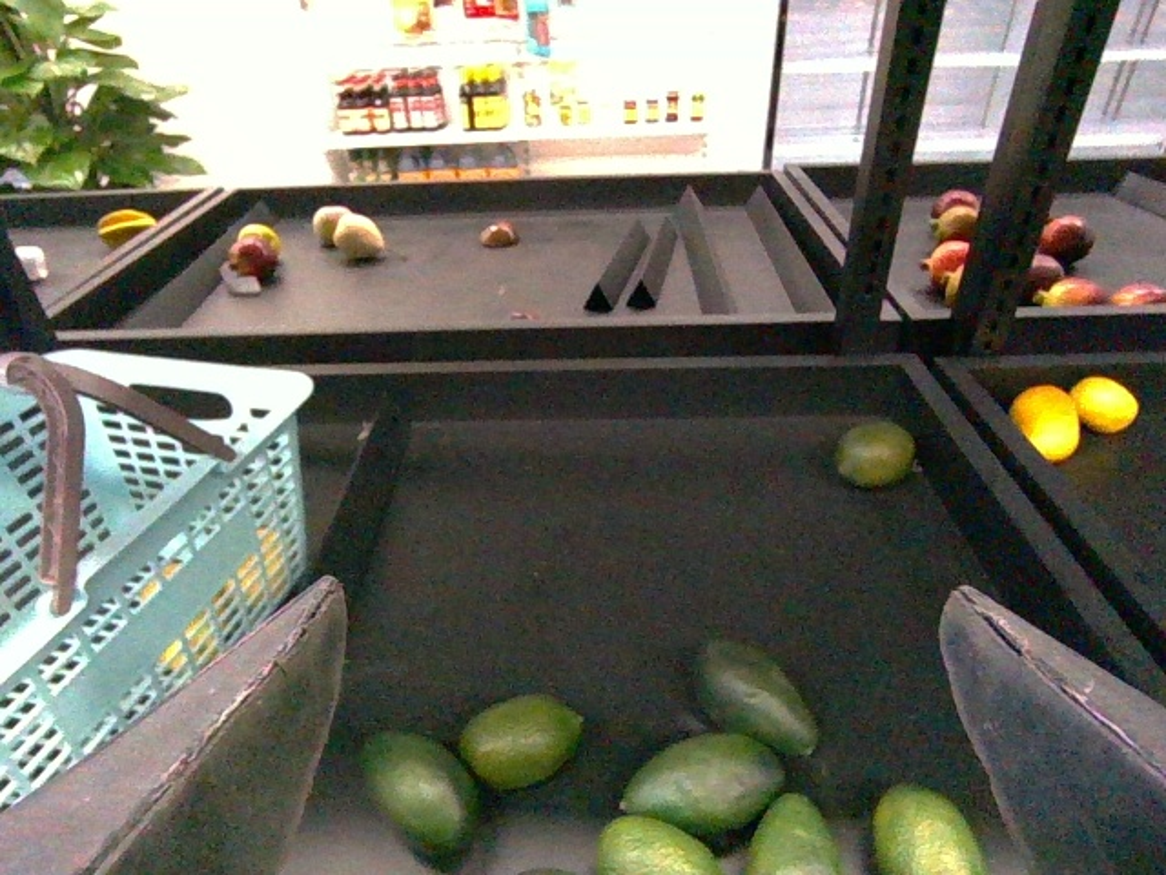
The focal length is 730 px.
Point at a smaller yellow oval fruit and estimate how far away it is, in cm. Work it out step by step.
Pixel: (1106, 405)
Edge pixels: (1080, 380), (1126, 427)
Apparent span = √((1126 − 1080)² + (427 − 380)²) = 66 px
True span ≈ 7.1 cm
Distance from the camera = focal length × true span / apparent span = 730 × 7.1 / 66 = 78.5 cm
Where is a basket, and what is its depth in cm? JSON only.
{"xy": [192, 545], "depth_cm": 47.3}
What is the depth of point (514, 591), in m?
0.666
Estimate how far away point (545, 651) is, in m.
0.603
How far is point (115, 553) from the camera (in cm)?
39.2
